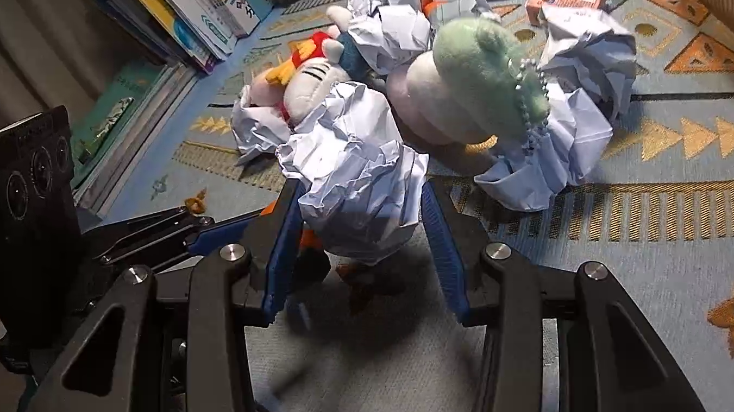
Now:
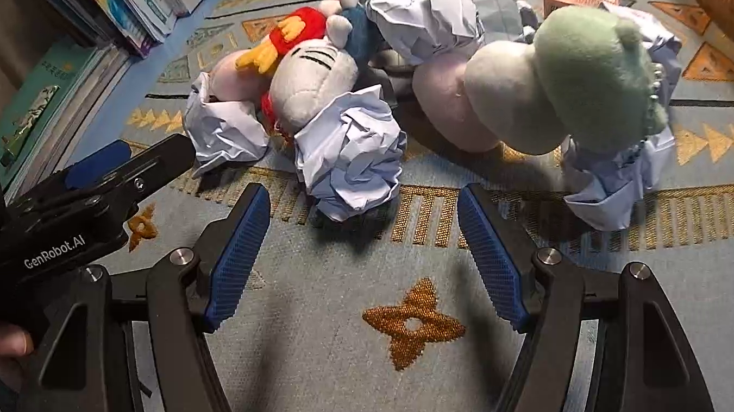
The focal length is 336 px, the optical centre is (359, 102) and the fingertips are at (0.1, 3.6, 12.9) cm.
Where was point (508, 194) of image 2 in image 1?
[462, 179]
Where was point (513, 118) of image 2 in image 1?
[440, 114]
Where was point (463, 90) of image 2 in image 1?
[411, 92]
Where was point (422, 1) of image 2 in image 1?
[380, 27]
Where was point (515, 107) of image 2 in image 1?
[436, 105]
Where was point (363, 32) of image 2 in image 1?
[354, 50]
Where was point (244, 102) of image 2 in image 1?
[275, 107]
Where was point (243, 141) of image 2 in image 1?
[272, 137]
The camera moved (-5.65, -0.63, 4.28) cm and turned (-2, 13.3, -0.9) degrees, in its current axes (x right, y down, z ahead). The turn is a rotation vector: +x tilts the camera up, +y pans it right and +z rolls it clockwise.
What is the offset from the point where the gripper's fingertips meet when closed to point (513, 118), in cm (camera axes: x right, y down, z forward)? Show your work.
Match in image 1: (440, 114)
Lens distortion: too large to triangulate
Estimated depth ≈ 11.4 cm
Right of the camera ≈ 5.6 cm
Down from the camera ≈ 0.6 cm
Offset = (right, down, depth) - fingertips = (5.6, 0.6, 11.4) - (0.1, 3.6, 12.9) = (5.5, -3.0, -1.5) cm
Would the fingertips close on that exact spot? no
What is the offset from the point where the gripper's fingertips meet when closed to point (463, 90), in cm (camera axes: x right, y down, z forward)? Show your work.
Match in image 1: (411, 92)
Lens distortion: small
Corrected for the turn = (411, 92) rotated by (2, -13.3, 0.9) degrees = (333, 81)
Parallax in x = 333 - 463 = -130 px
Pixels from centre = 333 - 359 = -26 px
Depth = (focal length · move right - pixels from centre · move ahead) / parallax = (336 · (-5.65) - (-26) · 4.28) / (-130) = (-1898.4 - (-111.28)) / (-130) = -1787.12 / (-130) = 13.7 cm
Right of the camera = (x - centre x) · depth / focal length = (463 - 359) · 13.7 / 336 = 4.2 cm
Down from the camera = (y - centre y) · depth / focal length = (90 - 102) · 13.7 / 336 = -0.5 cm
Offset = (right, down, depth) - fingertips = (4.2, -0.5, 13.7) - (0.1, 3.6, 12.9) = (4.1, -4.1, 0.8) cm
Would the fingertips close on that exact spot? no
